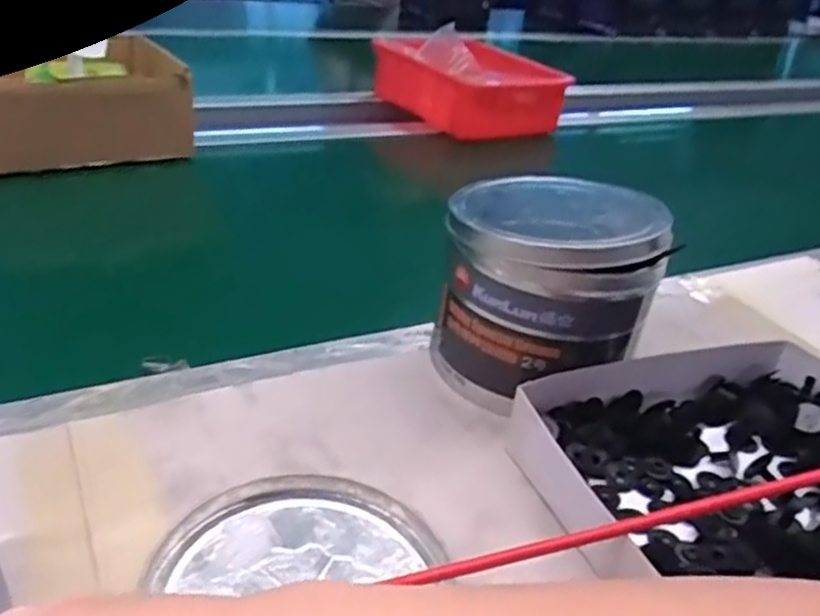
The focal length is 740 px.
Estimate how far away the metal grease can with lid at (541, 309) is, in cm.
44.6
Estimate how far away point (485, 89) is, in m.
0.96
